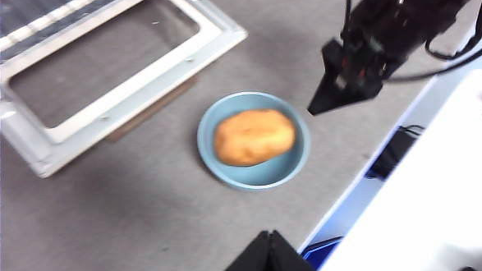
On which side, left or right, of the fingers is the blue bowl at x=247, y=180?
Left for the blue bowl at x=247, y=180.
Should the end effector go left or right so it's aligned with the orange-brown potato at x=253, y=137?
My answer: left.
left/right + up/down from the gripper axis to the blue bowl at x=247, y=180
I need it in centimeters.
To line the gripper up with the blue bowl at x=247, y=180 in its own frame, it should move 2.6 centimeters left and 9.7 centimeters down.
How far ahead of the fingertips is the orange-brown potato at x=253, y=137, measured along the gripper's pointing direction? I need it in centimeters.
Around 29.2 centimeters forward.
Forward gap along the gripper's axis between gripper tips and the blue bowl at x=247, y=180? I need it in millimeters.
About 304 millimeters.
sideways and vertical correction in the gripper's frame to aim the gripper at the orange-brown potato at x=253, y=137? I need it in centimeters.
The gripper should go 1.8 centimeters left and 4.1 centimeters down.
